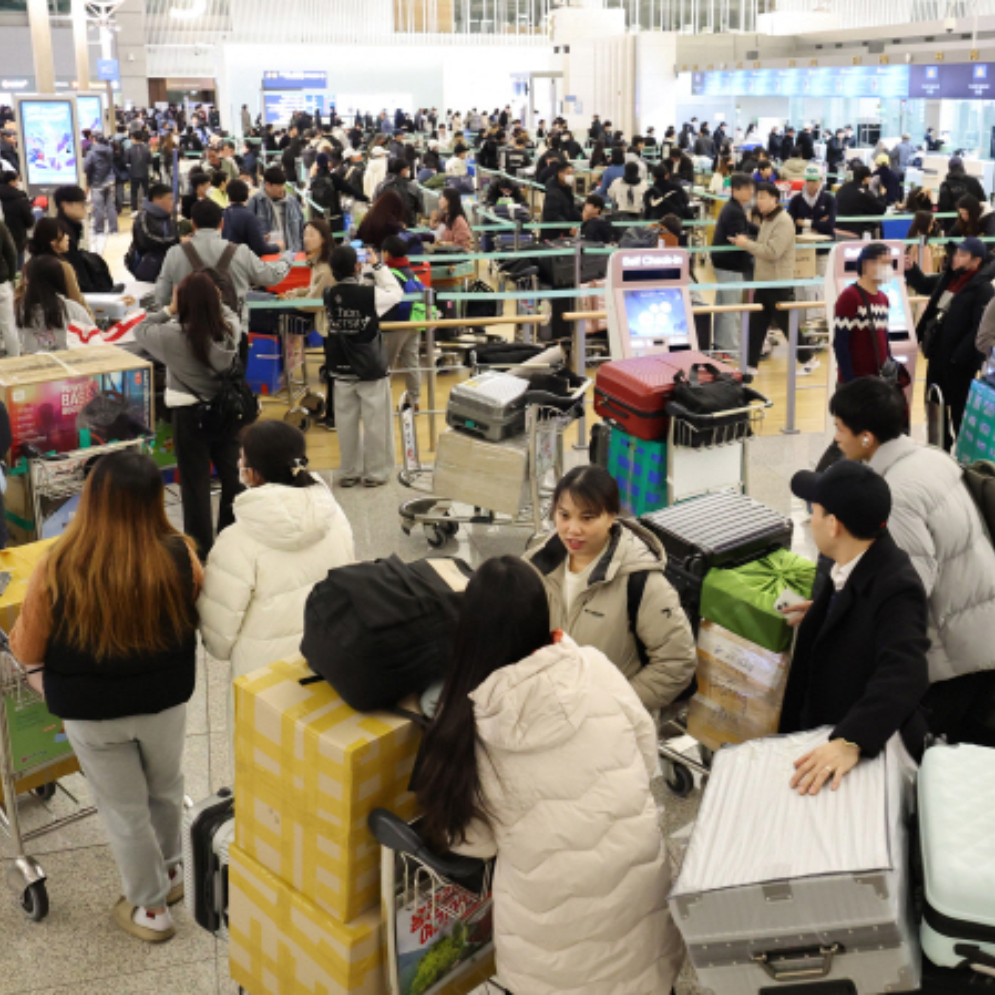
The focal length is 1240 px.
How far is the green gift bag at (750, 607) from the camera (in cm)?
354.7
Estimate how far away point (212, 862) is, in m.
3.191
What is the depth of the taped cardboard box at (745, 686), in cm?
356.2
